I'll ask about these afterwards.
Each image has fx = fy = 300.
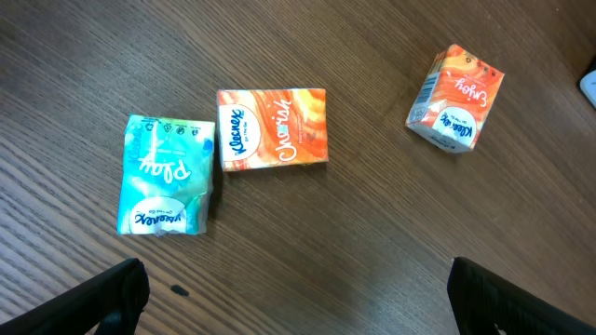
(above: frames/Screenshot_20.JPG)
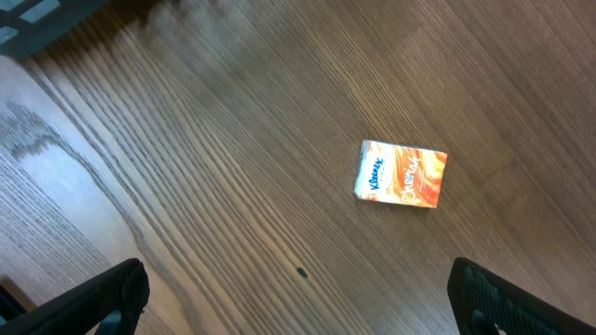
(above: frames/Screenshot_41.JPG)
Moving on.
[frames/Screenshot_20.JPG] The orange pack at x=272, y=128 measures 50 mm across.
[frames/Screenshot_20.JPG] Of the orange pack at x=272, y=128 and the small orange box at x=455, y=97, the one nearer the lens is the orange pack.
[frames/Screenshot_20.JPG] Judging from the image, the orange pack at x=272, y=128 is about 71 mm long.
